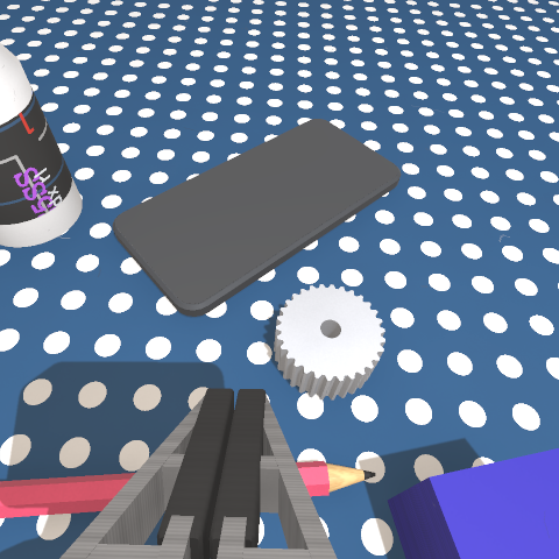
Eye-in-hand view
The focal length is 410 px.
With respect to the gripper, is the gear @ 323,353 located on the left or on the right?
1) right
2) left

1

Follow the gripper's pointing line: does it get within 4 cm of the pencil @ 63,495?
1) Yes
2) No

2

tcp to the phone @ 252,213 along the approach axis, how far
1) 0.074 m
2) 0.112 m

2

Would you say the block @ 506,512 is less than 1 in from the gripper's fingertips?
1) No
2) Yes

1

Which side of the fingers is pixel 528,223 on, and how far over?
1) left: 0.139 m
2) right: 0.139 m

2

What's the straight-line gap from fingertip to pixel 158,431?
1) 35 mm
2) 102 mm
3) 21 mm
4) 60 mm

4

